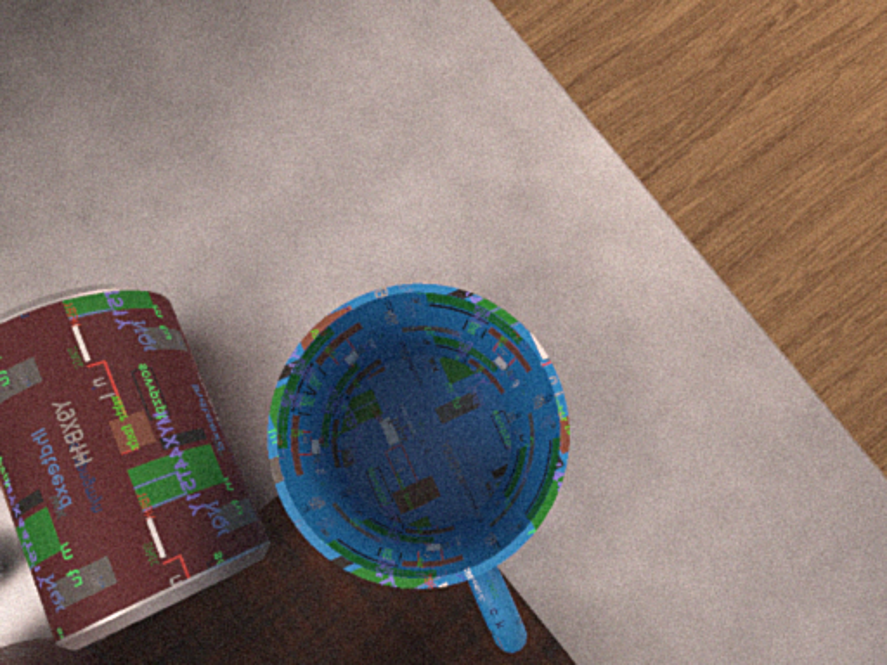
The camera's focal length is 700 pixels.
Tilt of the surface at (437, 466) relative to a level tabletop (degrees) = 0°
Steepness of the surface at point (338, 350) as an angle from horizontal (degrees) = 87°
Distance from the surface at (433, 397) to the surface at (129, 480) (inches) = 4.7 inches
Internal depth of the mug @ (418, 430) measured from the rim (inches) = 3.4 inches
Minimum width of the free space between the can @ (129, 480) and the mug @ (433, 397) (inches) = 1.1 inches
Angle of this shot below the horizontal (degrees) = 80°
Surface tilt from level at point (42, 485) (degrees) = 17°
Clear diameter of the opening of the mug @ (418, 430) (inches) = 3.2 inches
